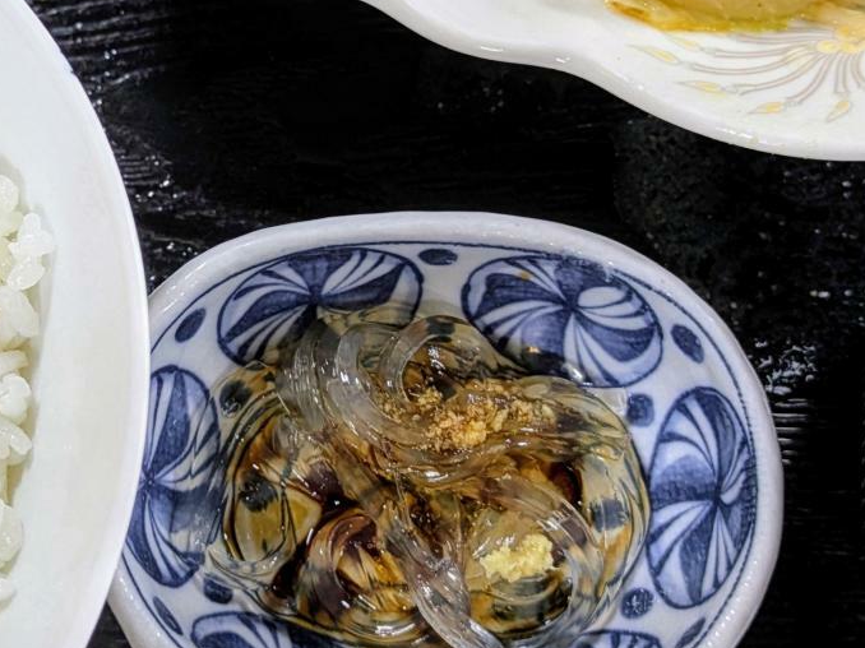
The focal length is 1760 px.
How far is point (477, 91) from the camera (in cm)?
27.5
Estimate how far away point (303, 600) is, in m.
0.24
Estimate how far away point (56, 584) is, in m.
0.20
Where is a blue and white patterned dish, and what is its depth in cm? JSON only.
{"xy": [537, 331], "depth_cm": 25.7}
